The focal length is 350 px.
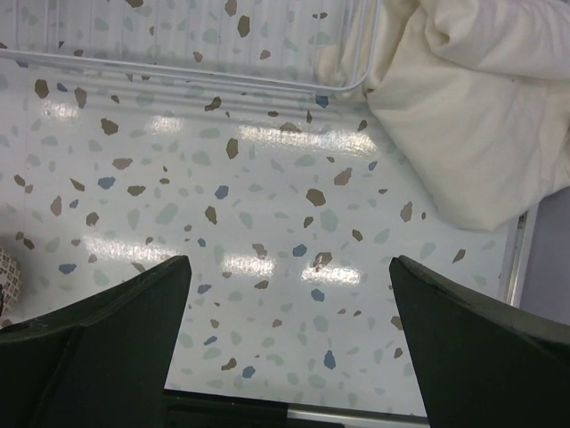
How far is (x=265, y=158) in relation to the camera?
14.04 inches

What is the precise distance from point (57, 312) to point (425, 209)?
13.30 inches

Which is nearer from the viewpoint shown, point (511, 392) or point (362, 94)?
point (511, 392)

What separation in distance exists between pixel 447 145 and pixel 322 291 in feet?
0.610

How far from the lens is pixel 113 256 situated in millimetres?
370

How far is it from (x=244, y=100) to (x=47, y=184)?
22.4 centimetres

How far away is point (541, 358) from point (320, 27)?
353 mm

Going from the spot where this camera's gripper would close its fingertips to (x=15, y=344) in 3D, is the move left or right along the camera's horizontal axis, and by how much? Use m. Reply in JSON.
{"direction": "left", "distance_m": 0.044}

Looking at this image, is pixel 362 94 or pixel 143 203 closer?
pixel 362 94

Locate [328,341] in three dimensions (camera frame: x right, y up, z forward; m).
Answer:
(0.039, -0.132, 0.377)

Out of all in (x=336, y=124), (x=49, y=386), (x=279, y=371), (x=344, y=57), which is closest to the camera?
(x=49, y=386)

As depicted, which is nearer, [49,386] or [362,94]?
[49,386]

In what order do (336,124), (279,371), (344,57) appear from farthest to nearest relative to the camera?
1. (279,371)
2. (336,124)
3. (344,57)

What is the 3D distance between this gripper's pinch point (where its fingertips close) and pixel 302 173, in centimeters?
21.9

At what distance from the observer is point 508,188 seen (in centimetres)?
31.9

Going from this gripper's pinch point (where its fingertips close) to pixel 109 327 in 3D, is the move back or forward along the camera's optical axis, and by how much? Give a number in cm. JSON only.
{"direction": "back", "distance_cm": 6.5}

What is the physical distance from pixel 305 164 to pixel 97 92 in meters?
0.224

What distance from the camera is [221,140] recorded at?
1.166 feet

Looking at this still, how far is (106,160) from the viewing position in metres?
0.359

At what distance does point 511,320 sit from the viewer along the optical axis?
0.078 m

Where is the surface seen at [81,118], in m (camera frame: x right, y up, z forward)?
(-0.216, 0.104, 0.355)

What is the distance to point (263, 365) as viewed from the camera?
38.1cm

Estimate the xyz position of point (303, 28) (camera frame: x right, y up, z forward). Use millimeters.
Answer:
(11, 187, 342)

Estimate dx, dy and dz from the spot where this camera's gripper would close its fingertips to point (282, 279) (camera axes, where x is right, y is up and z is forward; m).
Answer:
(-0.008, -0.045, 0.221)

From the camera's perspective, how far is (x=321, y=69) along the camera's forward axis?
1.070 ft

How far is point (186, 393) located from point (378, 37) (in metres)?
0.402

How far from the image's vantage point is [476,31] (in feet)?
0.811
